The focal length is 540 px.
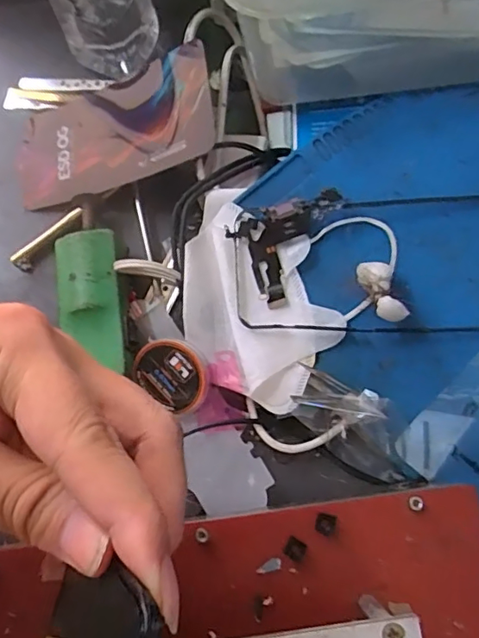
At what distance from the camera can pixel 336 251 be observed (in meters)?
0.321

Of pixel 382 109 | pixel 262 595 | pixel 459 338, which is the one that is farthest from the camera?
pixel 382 109

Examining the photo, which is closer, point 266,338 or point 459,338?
point 459,338

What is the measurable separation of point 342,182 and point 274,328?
0.308 ft

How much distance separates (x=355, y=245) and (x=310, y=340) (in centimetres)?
6.2

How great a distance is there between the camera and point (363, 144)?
0.324 metres

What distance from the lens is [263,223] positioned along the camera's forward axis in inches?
12.89

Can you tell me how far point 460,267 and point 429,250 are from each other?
0.064 ft

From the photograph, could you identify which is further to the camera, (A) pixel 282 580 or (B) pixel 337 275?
(B) pixel 337 275

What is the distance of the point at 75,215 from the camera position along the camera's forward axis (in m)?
0.388

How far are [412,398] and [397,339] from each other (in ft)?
0.118

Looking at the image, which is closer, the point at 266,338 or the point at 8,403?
the point at 8,403

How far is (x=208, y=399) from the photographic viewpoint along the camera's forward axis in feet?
1.122

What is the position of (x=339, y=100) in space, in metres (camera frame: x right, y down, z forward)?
(0.060, -0.131, 0.329)

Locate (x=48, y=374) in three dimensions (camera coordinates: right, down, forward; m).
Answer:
(-0.058, 0.017, 0.164)

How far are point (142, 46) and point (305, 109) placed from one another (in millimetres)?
179

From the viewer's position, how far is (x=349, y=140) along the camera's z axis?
32.7 cm

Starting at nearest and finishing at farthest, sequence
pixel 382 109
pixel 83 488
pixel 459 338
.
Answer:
pixel 83 488 < pixel 459 338 < pixel 382 109

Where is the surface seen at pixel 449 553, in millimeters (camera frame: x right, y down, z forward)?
(96, 107, 241)

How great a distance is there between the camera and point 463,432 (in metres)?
0.304

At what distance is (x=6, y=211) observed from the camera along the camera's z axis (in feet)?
1.309

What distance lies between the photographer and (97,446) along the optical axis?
15.4 centimetres

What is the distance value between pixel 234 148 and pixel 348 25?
3.67 inches
